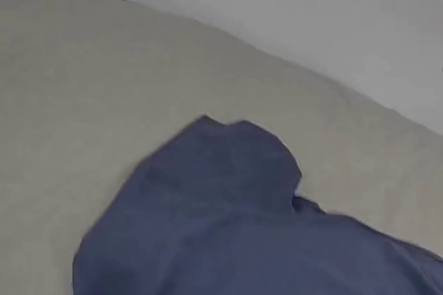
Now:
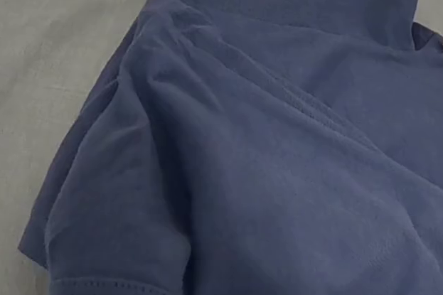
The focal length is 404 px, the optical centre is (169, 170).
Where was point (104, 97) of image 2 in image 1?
[100, 235]
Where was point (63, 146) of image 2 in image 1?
[77, 258]
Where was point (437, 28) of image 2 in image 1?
[315, 197]
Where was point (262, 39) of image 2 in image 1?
[189, 209]
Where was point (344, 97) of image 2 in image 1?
[235, 243]
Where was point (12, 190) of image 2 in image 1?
[47, 278]
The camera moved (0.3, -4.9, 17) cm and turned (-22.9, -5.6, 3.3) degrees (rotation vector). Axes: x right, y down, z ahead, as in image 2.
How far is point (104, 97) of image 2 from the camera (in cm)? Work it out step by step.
Match in image 1: (100, 235)
Lens distortion: small
Without the rotation = (100, 235) rotated by (22.9, 5.6, -3.3) degrees = (139, 74)
Parallax in x = 139 − 104 = 35 px
Pixels from centre = 139 − 169 = -30 px
Depth = (focal length × move right − pixels from centre × move ahead) / parallax = (404 × 0.3 − (-30) × 17) / 35 = (121.2 − (-510)) / 35 = 631.2 / 35 = 18.0 cm
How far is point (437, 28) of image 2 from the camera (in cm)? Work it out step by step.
Match in image 1: (315, 197)
Lens distortion: too large to triangulate
Depth ≈ 31.2 cm
